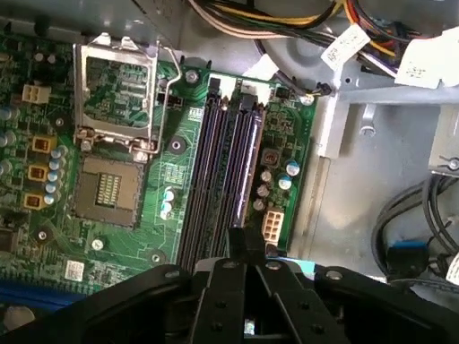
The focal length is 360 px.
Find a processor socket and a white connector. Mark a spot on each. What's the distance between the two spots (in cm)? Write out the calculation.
Processor socket: at (108, 192), depth ≈ 22.5 cm
White connector: at (273, 227), depth ≈ 21.8 cm
Gap across the image ≈ 10.6 cm
Depth gap = 22.5 − 21.8 = 0.7 cm
Distance = √(gap across the image² + depth gap²) = √(10.6² + 0.7²) = 10.6 cm
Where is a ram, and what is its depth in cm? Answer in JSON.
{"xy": [243, 165], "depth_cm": 21.7}
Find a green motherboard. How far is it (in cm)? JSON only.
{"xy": [153, 210], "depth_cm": 22.7}
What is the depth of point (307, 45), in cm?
22.6
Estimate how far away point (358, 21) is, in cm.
18.2
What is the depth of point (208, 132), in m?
0.216
